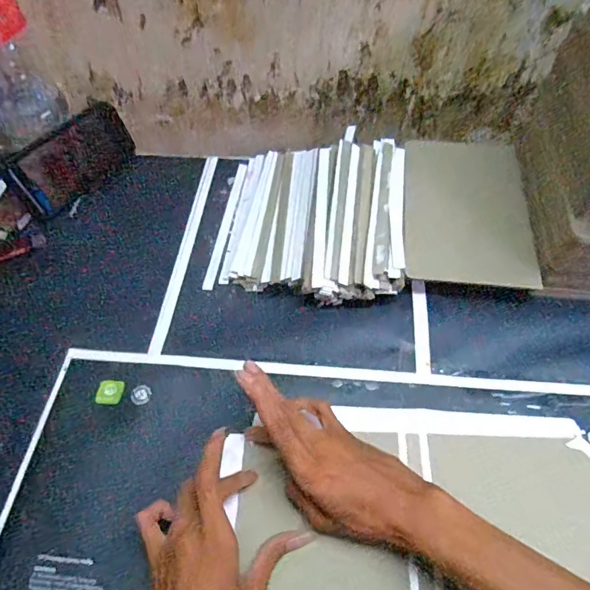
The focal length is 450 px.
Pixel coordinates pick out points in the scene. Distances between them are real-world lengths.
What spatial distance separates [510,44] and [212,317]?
51.3 centimetres

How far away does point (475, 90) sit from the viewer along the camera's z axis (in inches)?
24.81

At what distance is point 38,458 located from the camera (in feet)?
1.379

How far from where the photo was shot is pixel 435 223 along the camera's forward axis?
657mm

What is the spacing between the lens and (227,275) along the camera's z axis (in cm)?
52.8

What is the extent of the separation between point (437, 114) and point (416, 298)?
12.15 inches

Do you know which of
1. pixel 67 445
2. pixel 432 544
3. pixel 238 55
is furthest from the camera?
pixel 238 55

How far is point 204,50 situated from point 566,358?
0.582 metres

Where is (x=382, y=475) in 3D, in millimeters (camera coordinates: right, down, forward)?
(69, 142, 353)

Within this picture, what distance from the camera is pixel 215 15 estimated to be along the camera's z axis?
0.570 m

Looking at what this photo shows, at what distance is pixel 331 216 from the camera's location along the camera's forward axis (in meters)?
0.528

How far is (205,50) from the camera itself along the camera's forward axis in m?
0.606

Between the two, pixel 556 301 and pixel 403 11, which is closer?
pixel 556 301

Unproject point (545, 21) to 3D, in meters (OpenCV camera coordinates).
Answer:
(0.307, -0.335, 0.553)

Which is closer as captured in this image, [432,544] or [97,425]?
[432,544]

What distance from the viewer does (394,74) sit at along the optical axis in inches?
24.34

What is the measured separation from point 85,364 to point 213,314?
0.460 ft

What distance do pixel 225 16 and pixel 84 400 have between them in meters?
0.487

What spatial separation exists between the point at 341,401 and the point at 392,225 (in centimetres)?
20.7

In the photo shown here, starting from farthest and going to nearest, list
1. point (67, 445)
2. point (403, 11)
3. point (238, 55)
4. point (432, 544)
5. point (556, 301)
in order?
1. point (238, 55)
2. point (403, 11)
3. point (556, 301)
4. point (67, 445)
5. point (432, 544)

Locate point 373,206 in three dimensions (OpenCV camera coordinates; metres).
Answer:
(0.092, -0.104, 0.529)

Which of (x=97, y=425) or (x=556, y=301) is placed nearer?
(x=97, y=425)

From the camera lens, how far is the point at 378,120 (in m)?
0.668
